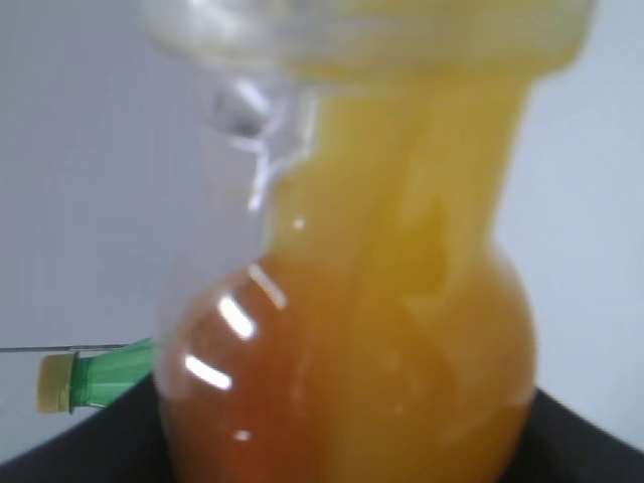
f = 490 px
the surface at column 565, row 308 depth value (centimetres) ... 22.5
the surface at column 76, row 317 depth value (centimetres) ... 35.7
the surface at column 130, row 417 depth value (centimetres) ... 7.7
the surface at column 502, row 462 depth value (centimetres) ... 7.7
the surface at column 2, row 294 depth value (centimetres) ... 34.6
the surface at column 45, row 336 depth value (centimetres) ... 35.5
